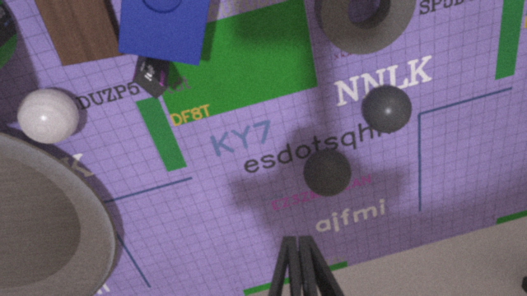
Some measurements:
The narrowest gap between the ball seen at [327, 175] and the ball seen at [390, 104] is 3 centimeters.
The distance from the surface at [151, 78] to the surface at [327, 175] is 17 centimeters.
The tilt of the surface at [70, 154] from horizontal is 0 deg.
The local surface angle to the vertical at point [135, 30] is 90 deg.
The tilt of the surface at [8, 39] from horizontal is 90 deg.
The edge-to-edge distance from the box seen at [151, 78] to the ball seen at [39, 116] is 6 centimeters.
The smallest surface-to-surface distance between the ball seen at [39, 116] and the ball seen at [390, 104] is 22 centimeters.
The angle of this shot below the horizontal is 55 deg.
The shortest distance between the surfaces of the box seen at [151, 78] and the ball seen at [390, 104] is 16 centimeters.
